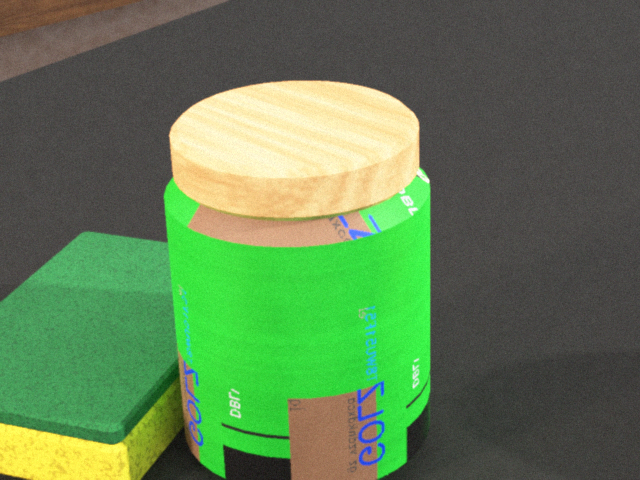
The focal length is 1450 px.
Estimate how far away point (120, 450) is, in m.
0.407
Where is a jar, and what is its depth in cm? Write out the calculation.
Position in the image: (301, 281)
Edges: (172, 280), (429, 280)
Apparent size = 429 − 172 = 257 px
Actual size ≈ 7.1 cm
Depth = focal length × actual size / apparent size = 1450 × 7.1 / 257 = 40.1 cm
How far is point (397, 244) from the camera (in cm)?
38.3
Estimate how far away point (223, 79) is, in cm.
73.1
